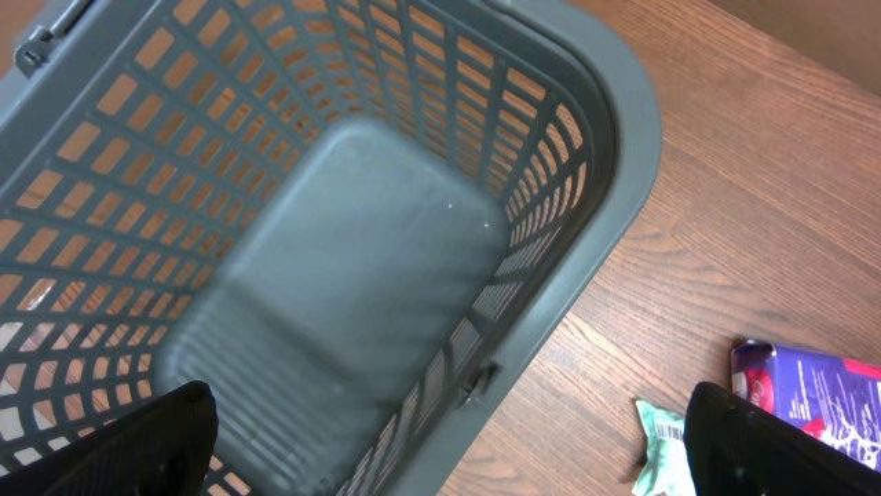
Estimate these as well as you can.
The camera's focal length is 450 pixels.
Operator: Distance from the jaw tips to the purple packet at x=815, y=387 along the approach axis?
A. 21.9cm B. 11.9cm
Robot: A.
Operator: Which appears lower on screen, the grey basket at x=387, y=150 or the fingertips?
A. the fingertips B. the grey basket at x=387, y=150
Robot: A.
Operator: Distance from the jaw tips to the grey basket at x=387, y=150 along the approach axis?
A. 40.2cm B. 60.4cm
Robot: A.
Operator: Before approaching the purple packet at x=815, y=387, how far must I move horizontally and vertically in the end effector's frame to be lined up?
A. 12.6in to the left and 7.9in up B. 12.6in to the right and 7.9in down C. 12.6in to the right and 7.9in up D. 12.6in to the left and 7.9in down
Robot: B.
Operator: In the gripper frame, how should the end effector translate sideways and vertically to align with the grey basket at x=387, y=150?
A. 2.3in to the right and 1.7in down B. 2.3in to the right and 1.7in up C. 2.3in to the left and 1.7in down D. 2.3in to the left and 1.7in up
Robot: C.
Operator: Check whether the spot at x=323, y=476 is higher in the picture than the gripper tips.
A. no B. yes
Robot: A.
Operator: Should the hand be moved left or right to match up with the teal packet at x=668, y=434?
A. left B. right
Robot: B.
